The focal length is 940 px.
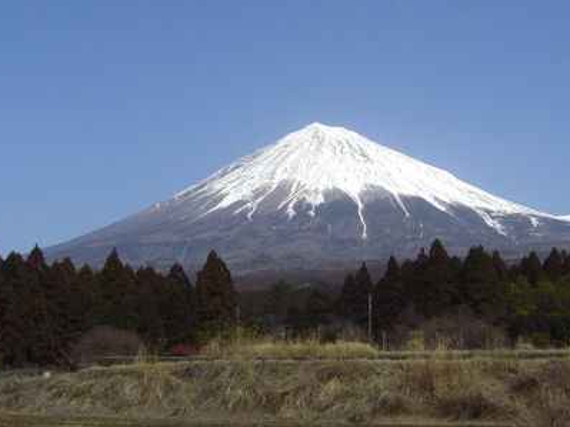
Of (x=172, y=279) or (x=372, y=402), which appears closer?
(x=372, y=402)

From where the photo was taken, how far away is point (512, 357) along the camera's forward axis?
77.9 ft

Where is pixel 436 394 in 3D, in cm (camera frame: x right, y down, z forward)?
(359, 430, 2214)

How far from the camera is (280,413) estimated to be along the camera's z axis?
23.9m

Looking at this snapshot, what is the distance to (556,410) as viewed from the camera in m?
11.1

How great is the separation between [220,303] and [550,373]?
5397cm

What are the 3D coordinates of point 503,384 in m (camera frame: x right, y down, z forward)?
(5.18, 4.06, 22.08)

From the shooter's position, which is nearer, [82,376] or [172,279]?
[82,376]

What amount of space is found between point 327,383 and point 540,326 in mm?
52904

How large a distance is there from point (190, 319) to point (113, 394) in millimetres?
45186

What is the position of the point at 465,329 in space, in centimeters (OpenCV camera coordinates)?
(1158, 745, 6005)

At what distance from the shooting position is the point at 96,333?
5632 centimetres

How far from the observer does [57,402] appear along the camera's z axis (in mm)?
28372

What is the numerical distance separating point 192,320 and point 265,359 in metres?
46.3

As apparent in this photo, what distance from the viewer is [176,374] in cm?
2691

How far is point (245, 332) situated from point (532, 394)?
1217 centimetres

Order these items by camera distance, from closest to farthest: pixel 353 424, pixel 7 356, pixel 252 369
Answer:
1. pixel 353 424
2. pixel 252 369
3. pixel 7 356

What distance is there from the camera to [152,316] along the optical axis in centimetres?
6927

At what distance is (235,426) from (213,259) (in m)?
52.8

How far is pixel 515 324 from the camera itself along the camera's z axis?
73491 mm

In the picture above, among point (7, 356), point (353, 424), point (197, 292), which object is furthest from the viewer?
point (197, 292)

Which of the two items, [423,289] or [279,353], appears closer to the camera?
[279,353]

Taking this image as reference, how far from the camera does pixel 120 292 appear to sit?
73.2 meters
